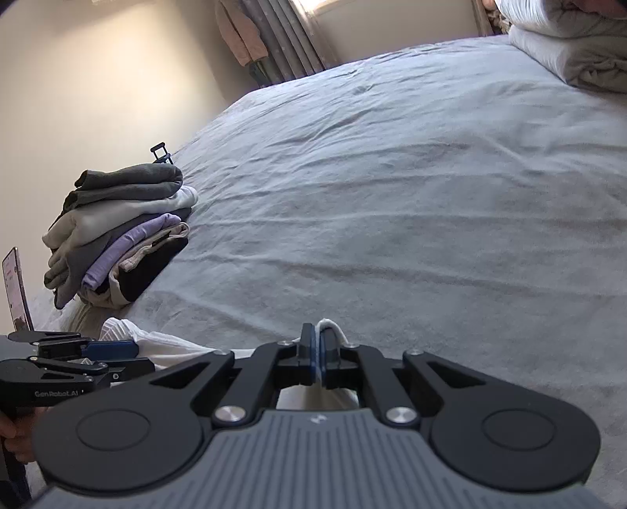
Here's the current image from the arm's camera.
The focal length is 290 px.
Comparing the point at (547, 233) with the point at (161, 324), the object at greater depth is the point at (161, 324).
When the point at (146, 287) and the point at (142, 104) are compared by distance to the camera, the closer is the point at (146, 287).
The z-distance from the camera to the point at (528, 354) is 4.3 inches.
